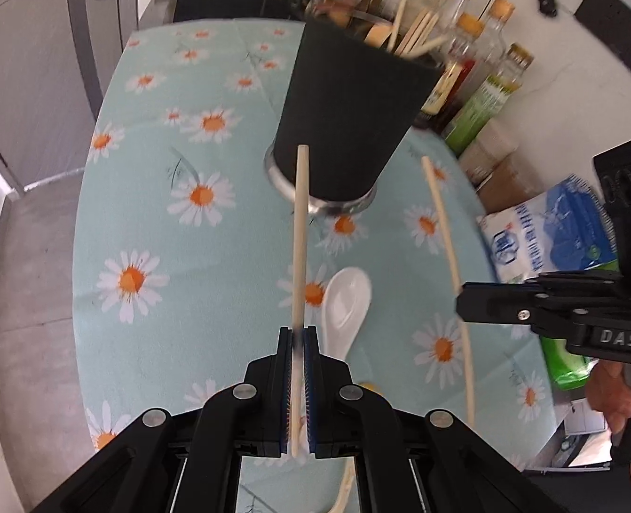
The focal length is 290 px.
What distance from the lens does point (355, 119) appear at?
185 mm

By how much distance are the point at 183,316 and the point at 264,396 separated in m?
0.145

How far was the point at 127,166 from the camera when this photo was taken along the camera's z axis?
0.241 m

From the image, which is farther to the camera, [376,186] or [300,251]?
[376,186]

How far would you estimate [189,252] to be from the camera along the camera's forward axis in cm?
22.2

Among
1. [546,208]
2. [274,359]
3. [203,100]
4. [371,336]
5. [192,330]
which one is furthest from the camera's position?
[203,100]

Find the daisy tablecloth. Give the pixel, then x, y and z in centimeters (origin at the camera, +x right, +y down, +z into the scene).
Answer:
[147, 212], at (-14.9, -4.1, 22.7)

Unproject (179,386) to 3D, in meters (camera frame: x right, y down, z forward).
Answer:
(-0.096, 0.092, 0.175)

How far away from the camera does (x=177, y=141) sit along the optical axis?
26.9 centimetres

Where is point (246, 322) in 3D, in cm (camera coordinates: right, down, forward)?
(-5.2, 5.0, 21.0)

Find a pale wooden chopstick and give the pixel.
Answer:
(299,241)

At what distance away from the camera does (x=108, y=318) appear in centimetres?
17.9

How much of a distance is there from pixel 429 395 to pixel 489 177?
0.286 m

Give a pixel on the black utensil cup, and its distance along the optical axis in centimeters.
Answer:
(350, 104), 17.4 centimeters

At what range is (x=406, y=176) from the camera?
33.3 centimetres

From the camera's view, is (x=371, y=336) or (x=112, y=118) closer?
(x=371, y=336)

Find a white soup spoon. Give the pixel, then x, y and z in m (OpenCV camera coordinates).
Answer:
(345, 311), at (0.023, 0.042, 0.219)

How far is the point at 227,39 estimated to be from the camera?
40.6 cm

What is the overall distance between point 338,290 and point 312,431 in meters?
0.151

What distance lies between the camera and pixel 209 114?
0.981 feet

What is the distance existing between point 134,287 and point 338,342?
167 millimetres
